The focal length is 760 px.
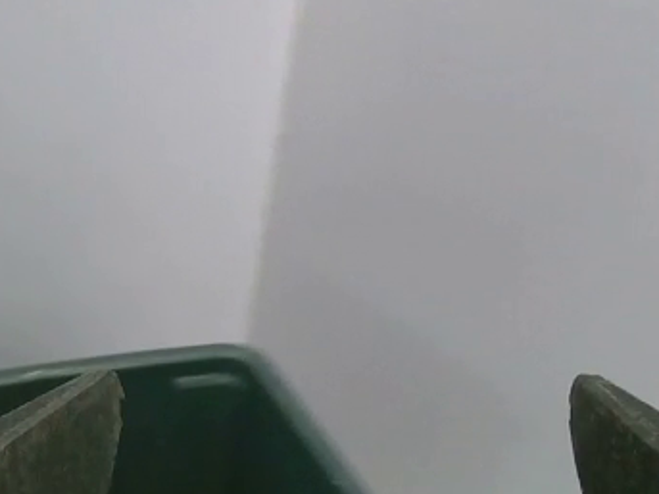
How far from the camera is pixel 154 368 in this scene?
15.39 inches

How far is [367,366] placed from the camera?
528 mm

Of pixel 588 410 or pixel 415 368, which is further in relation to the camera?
pixel 415 368

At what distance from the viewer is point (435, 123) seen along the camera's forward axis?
0.443 m

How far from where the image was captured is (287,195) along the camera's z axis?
536 mm

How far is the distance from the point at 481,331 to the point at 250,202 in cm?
17.9

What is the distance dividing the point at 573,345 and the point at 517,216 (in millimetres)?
79

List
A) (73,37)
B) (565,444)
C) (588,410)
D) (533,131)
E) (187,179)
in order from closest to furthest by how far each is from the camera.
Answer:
(588,410)
(73,37)
(533,131)
(565,444)
(187,179)

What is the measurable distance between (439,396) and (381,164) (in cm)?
15.7

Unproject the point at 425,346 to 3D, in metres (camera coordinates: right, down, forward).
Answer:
(0.063, 0.066, 0.489)

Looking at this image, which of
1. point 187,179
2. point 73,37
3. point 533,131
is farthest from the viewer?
point 187,179

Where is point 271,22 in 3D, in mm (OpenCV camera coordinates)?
(-35, -138, 477)

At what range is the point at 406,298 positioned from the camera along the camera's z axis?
0.489 m

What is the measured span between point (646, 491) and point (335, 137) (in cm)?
40.7

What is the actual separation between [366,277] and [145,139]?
0.552 feet

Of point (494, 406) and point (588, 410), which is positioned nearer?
point (588, 410)

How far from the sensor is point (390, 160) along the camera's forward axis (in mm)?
469

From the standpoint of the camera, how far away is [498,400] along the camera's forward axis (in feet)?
1.511

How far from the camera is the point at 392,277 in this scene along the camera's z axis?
0.491 meters

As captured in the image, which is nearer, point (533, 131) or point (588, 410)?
point (588, 410)

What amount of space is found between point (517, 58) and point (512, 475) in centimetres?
25.6

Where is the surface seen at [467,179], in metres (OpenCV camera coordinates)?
(0.081, -0.039, 0.436)

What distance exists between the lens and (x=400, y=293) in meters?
0.491
